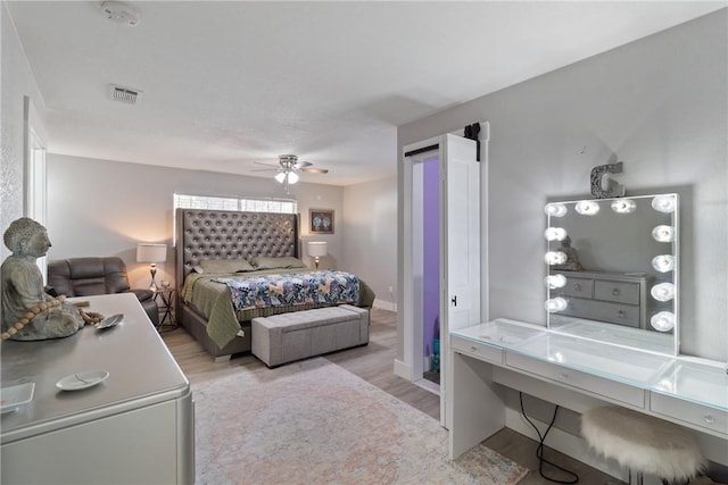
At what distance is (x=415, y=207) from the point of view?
3.19m

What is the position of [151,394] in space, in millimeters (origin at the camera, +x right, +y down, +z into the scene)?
(-533, 383, 866)

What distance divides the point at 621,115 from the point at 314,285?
335cm

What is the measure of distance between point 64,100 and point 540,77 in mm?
3448

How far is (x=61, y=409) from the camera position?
0.79 metres

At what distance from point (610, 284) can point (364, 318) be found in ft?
8.65

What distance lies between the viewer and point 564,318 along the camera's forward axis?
7.07ft

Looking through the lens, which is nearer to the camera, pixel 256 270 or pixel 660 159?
pixel 660 159

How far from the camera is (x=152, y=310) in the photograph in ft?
14.4

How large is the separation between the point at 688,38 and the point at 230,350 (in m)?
4.19

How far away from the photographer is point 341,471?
1.97m

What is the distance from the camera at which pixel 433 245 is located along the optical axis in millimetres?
3428

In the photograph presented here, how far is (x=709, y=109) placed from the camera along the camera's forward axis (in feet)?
5.35

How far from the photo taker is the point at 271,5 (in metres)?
1.54

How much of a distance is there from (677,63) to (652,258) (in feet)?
3.23

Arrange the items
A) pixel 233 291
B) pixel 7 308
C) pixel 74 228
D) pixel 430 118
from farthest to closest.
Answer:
1. pixel 74 228
2. pixel 233 291
3. pixel 430 118
4. pixel 7 308

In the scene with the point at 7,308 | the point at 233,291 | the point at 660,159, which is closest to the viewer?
the point at 7,308

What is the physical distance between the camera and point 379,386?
10.0 ft

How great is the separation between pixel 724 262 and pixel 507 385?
52.5 inches

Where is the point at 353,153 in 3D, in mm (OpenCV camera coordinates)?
(-136, -1119, 4348)

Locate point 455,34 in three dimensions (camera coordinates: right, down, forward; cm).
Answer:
(47, -107, 177)

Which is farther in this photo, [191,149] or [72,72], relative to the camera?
[191,149]

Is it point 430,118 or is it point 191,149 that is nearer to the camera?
point 430,118
